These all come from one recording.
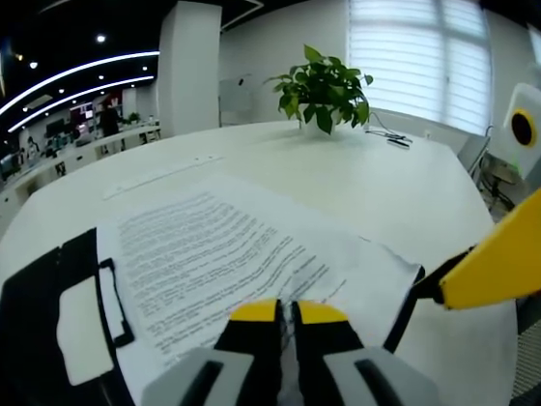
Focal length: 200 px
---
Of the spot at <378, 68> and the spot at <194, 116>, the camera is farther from the spot at <194, 116>.
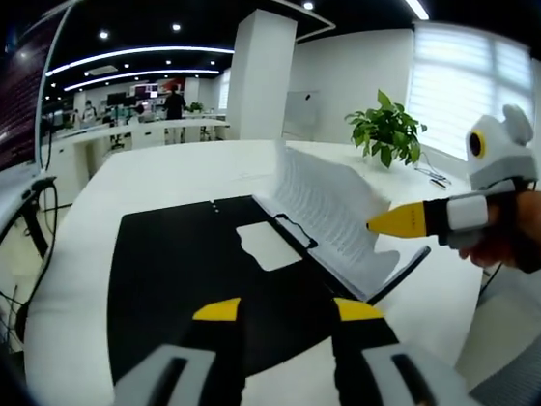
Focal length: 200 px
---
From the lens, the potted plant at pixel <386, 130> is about 0.8 m away.
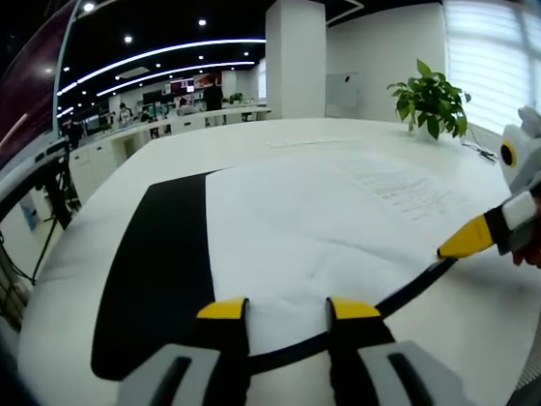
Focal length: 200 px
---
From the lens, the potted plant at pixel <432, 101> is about 0.5 m away.
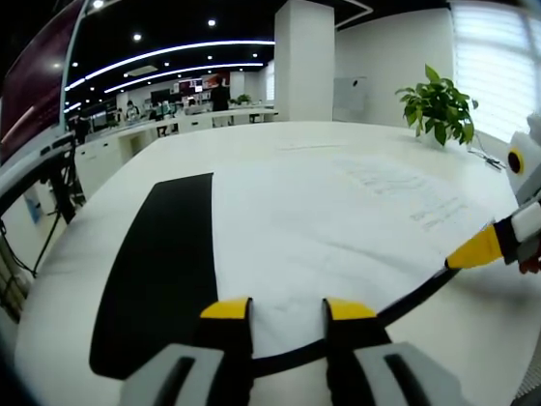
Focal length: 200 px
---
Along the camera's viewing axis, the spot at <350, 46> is 2.7 m out.
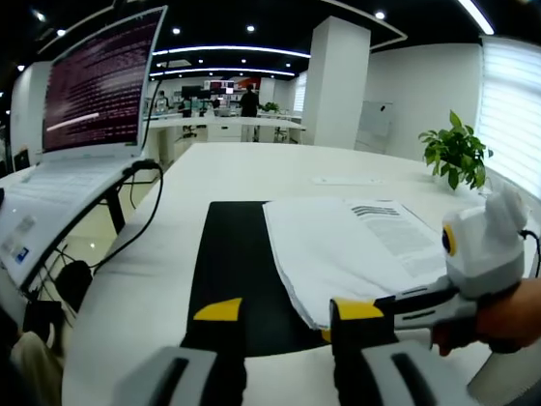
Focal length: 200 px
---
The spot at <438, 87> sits 1.7 m from the camera.
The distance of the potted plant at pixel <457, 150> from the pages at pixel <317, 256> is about 0.9 m.
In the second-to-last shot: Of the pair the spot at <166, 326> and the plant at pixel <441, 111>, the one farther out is the plant at pixel <441, 111>.
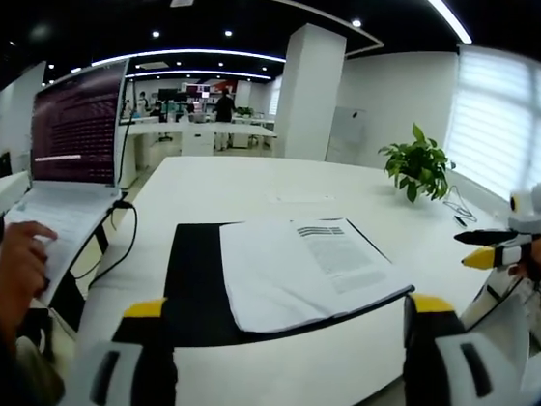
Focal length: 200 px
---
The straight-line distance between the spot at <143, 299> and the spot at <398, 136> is 3.2 m.
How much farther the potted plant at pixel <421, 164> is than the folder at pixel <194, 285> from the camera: 0.4 m.
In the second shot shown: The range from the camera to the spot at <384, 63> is 2.0 m.
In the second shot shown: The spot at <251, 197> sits 0.4 m from the camera.
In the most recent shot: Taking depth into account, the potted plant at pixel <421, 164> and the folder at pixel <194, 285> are 1.0 m apart.
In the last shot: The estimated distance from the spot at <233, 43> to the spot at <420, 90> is 4.2 m.
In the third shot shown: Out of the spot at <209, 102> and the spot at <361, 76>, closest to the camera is the spot at <361, 76>.
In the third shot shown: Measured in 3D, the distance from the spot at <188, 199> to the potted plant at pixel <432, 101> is 0.9 m.
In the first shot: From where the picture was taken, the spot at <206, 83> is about 2.4 m away.
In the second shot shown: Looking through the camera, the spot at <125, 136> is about 4.1 m away.
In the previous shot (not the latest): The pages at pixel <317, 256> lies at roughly 0.3 m from the camera.
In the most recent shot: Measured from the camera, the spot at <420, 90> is 1.9 m away.
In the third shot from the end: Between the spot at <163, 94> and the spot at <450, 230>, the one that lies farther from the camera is the spot at <163, 94>.
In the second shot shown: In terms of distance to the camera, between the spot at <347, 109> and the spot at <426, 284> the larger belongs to the spot at <347, 109>.
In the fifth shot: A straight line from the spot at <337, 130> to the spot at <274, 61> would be 4.5 m long.
